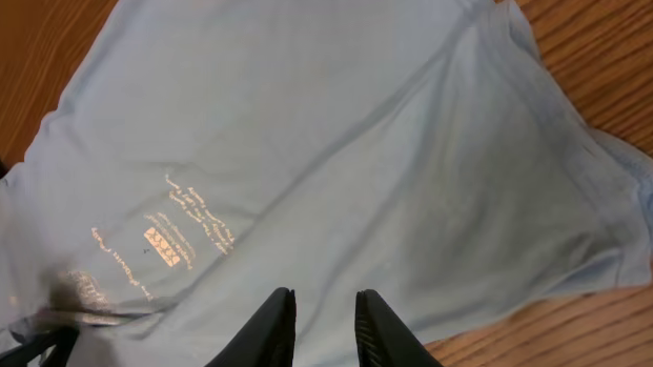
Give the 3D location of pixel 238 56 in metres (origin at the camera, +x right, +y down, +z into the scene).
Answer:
(-0.064, -0.092, 0.245)

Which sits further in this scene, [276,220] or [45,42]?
[45,42]

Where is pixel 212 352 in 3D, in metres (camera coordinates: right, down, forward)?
(-0.111, 0.165, 0.331)

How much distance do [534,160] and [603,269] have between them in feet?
0.26

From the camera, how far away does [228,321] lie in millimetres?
313

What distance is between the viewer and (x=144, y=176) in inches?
11.89

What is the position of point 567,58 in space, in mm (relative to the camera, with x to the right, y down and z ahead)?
(131, -68, 184)

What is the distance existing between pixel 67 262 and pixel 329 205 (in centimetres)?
31.6

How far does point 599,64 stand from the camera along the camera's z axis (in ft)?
0.59

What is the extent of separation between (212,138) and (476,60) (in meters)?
0.20

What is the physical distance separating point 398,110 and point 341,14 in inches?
2.81

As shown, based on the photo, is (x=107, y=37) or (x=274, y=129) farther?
(x=107, y=37)

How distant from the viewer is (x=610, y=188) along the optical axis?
19.3 cm

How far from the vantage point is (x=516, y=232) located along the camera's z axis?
0.22 m

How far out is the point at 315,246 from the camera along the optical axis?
0.27 metres

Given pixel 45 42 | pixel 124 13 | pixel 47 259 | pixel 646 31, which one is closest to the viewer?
pixel 646 31

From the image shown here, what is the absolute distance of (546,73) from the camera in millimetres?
189

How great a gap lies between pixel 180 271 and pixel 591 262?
1.048ft

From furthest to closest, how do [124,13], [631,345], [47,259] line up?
[47,259], [124,13], [631,345]

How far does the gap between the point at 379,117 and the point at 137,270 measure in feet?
0.92

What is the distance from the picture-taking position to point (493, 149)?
0.21 meters

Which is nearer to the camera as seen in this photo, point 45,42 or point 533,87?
point 533,87

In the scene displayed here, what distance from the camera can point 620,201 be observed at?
0.19 m
